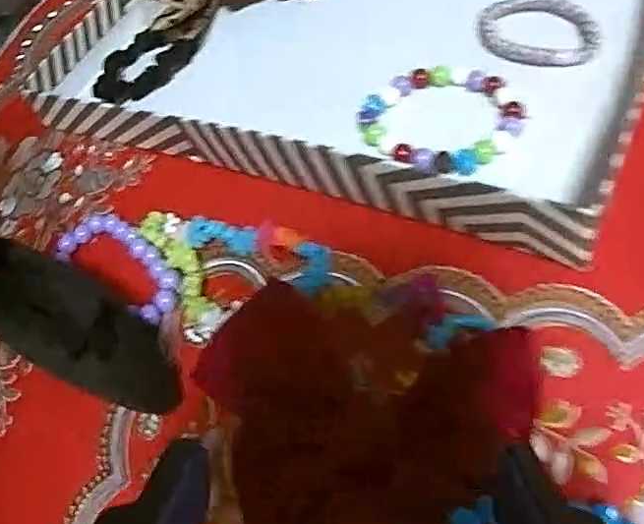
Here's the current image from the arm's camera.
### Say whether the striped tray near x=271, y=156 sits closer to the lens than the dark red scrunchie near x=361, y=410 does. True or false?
False.

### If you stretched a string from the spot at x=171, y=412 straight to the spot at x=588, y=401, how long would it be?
15.2 cm.

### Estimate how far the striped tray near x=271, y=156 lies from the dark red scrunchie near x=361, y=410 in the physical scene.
11.1 cm.

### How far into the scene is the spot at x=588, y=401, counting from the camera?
18.0 cm.

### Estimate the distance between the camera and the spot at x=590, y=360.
18.7 cm.

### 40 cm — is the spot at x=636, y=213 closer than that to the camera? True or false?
True.

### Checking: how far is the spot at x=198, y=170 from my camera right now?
29.1 cm.

